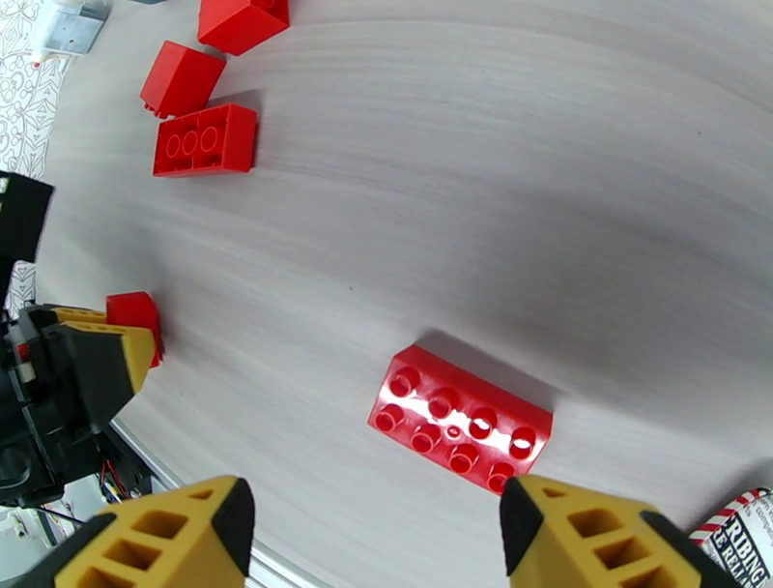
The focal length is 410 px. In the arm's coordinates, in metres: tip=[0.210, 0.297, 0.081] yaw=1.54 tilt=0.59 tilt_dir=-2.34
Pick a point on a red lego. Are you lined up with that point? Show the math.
Red lego: pixel (468, 426)
Going straight down, the gripper lands at: (455, 428)
Error right in the image ≈ 0.004 m
Error up in the image ≈ 0.003 m
Image right, in the arm's axes = (cos(yaw), sin(yaw)) = (cos(1.54), sin(1.54)) = (0.031, 1.000)
Image up, in the arm's axes = (-sin(yaw), cos(yaw)) = (-1.000, 0.031)
Move = error right × image right + error up × image up = 0.004 × (0.031, 1.000) + 0.003 × (-1.000, 0.031) = (-0.003, 0.004) m
Goal = tip + move = (0.210, 0.297) + (-0.003, 0.004) = (0.207, 0.301) m
Length of the move = √((-0.003)² + 0.004²) = 0.005 m
Lined up (within 0.02 m)? 0.005 < 0.02, so yes
